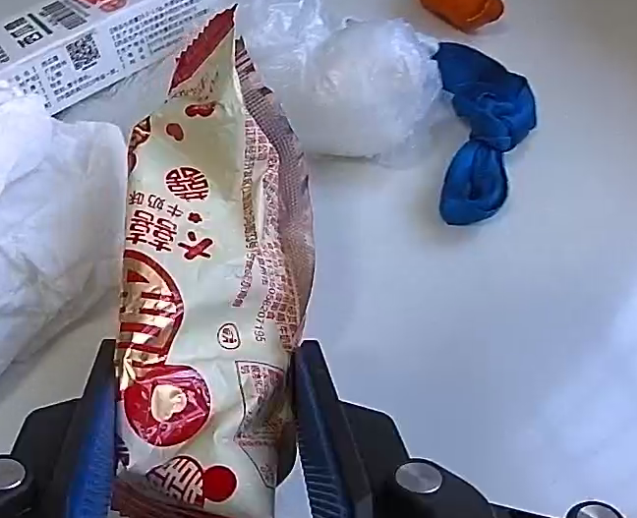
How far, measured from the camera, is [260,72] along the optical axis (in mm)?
177

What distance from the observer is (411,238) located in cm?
17.8

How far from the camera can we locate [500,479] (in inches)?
5.33

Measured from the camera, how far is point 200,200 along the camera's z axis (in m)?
0.121

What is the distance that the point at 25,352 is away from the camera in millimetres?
147

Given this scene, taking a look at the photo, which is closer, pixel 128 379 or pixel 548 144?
pixel 128 379

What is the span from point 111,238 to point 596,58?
21.3cm

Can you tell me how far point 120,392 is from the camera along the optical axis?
0.332 feet

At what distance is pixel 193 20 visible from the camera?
0.710 ft

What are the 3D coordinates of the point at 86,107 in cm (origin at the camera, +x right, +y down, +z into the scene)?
(-8.6, -5.7, 21.0)

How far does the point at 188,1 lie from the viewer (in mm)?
211

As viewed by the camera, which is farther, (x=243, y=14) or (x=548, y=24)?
(x=548, y=24)

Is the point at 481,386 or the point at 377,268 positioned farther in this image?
the point at 377,268

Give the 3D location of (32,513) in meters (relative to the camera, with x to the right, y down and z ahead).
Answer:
(-0.036, 0.035, 0.069)

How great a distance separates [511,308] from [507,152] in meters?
0.062

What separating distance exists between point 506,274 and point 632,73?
0.442 ft

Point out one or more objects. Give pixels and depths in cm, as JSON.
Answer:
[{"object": "red-and-cream snack wrapper", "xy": [215, 280], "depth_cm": 11.5}]

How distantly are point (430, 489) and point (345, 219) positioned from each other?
11.2 centimetres
